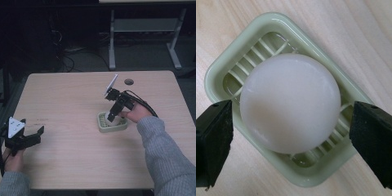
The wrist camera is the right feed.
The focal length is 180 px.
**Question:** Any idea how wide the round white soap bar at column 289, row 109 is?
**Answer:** 6.3 cm

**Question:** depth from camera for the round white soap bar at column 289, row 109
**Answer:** 11.1 cm

